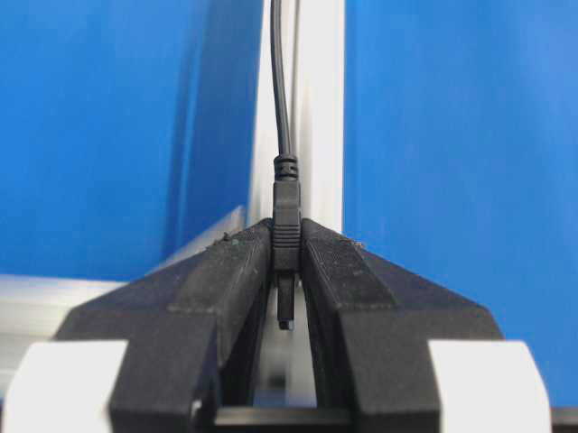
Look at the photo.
- deeper of point column 88, row 373 and point column 559, row 306: point column 559, row 306
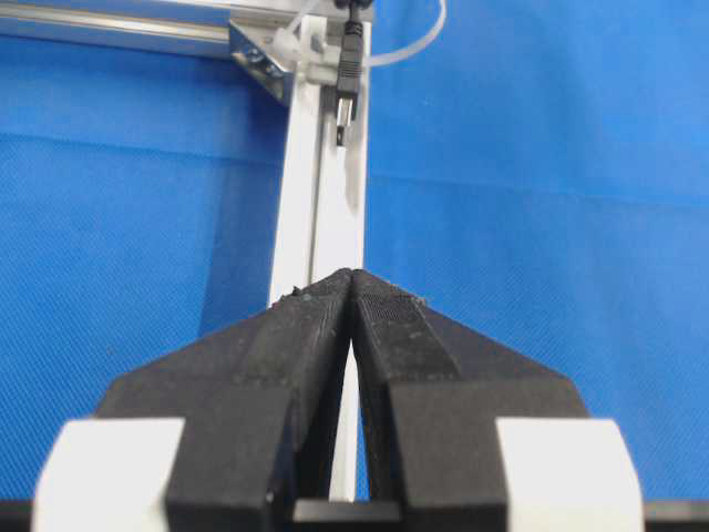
- deeper of point column 680, row 288 and point column 655, row 132: point column 655, row 132
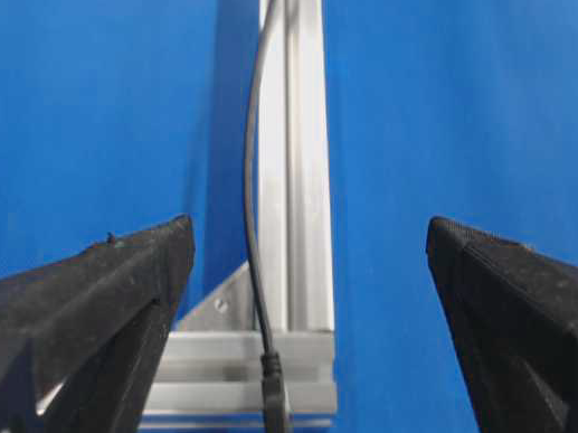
- deeper of point column 92, row 372 and point column 407, row 7: point column 407, row 7
